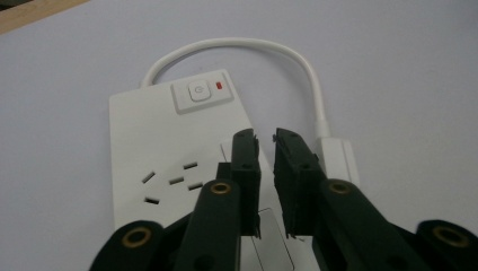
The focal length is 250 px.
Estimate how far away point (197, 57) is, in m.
0.224
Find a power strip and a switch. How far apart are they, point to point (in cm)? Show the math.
Power strip: pixel (176, 119), depth ≈ 15.6 cm
Switch: pixel (200, 92), depth ≈ 16.4 cm
Gap in the image plane ≈ 2.3 cm
Depth gap = 16.4 - 15.6 = 0.8 cm
Total distance = √(gap in the image plane² + depth gap²) = √(2.3² + 0.8²) = 2.4 cm
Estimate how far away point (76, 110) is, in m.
0.191
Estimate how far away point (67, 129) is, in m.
0.181
